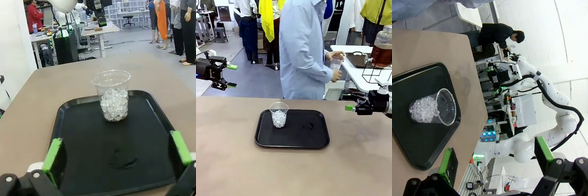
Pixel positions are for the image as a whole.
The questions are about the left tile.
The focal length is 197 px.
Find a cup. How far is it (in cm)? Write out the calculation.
Pixel: (112, 95)
Edge pixels: (111, 70), (111, 121)
Size in pixels = 121 - 70 = 51 px
True size ≈ 11.6 cm
Depth = focal length × true size / size in pixels = 197 × 11.6 / 51 = 44.8 cm
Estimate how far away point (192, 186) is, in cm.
7.2
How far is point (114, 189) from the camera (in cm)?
27.2
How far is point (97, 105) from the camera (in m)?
0.525
